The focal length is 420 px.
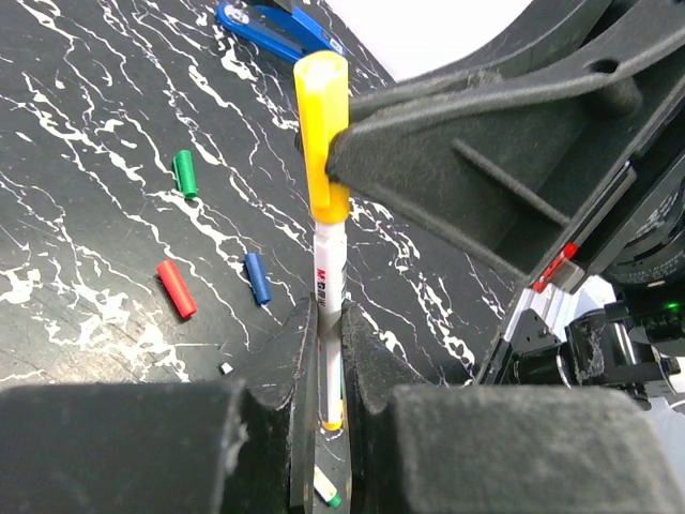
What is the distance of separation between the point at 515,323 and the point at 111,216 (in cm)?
44.1

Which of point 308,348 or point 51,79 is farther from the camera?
point 51,79

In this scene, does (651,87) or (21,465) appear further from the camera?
(651,87)

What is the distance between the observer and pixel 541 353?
0.437m

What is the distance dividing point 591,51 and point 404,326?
0.318m

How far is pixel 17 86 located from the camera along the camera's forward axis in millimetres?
309

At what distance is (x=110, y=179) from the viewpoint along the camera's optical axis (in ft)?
1.038

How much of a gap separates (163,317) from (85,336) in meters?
0.049

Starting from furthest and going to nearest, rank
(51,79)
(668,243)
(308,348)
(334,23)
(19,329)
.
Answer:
1. (334,23)
2. (51,79)
3. (19,329)
4. (668,243)
5. (308,348)

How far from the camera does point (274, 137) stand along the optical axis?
1.400 feet

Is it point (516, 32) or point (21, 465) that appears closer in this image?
point (21, 465)

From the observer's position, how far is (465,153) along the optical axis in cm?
11.4

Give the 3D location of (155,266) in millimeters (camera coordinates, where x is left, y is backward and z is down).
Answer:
(132, -307, 5)

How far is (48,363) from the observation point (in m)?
0.248

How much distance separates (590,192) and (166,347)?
10.40 inches

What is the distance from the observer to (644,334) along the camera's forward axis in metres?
0.232

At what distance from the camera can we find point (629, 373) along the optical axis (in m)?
0.347

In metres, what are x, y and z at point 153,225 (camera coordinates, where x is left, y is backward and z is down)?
(0.139, -0.320, -0.026)

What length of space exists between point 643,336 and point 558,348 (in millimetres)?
196

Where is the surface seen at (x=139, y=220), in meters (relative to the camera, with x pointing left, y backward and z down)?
(0.147, -0.316, -0.030)

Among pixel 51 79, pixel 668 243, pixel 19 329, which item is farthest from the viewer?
pixel 51 79

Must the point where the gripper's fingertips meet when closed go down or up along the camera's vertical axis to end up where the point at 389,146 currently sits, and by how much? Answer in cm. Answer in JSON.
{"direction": "up", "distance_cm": 4.7}

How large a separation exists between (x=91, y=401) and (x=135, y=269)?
0.292 m

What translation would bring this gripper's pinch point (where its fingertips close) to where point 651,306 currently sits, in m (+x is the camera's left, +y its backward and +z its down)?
(-0.173, -0.075, 0.007)

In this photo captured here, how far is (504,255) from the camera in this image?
5.38 inches

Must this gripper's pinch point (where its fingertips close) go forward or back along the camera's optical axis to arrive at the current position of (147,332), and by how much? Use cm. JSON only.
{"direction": "forward", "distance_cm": 13.6}

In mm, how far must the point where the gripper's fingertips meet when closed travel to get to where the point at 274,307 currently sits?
202
